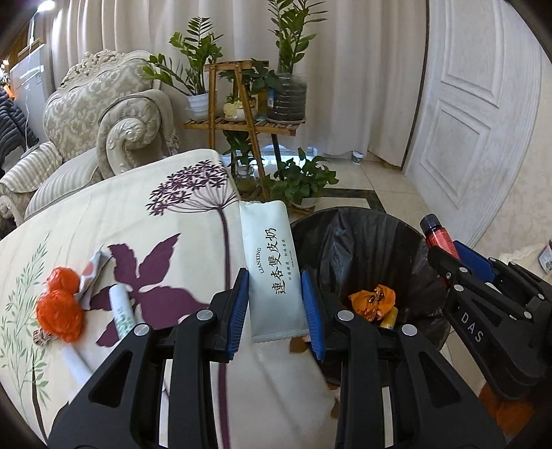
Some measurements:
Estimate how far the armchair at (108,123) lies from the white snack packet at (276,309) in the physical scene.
951 mm

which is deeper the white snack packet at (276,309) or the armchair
the armchair

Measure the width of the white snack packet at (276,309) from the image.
27 mm

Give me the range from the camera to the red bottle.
146 mm

